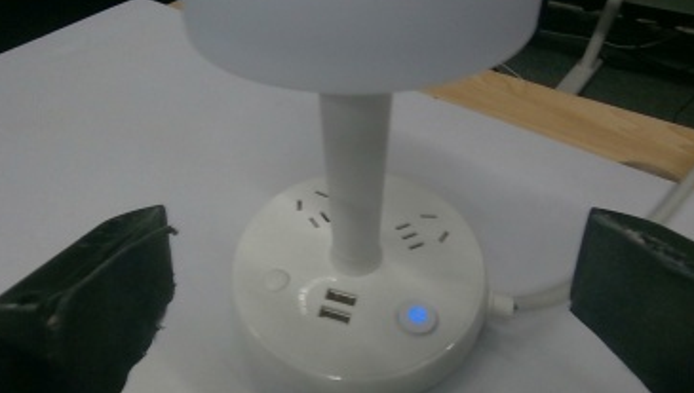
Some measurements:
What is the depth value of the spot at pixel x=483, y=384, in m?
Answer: Around 0.179 m.
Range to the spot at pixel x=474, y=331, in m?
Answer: I'd say 0.171 m.
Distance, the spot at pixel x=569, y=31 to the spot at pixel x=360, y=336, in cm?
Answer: approx 196.8 cm
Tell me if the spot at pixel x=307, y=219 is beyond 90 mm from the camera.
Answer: Yes.
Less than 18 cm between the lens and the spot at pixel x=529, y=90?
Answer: No.
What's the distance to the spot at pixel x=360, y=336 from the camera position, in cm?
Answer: 16.4 cm, roughly.
